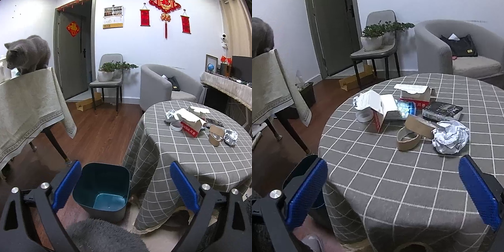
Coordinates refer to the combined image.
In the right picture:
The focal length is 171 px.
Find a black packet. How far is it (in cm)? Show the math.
Pixel: (443, 111)
Endpoints: (422, 109), (460, 115)
Apparent span = sqrt((460 - 422)**2 + (115 - 109)**2) = 38 px
Actual span ~ 7.8 cm
Depth = focal length * actual span / apparent span = 171 * 7.8 / 38 = 35.1 cm
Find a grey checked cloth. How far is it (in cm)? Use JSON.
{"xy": [421, 185], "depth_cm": 21.4}
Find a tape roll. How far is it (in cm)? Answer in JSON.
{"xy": [364, 115], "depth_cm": 38.0}
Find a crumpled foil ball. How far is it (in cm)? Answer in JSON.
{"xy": [451, 137], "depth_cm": 24.3}
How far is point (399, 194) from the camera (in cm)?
20.6
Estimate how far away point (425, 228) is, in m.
0.166
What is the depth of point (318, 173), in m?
0.094
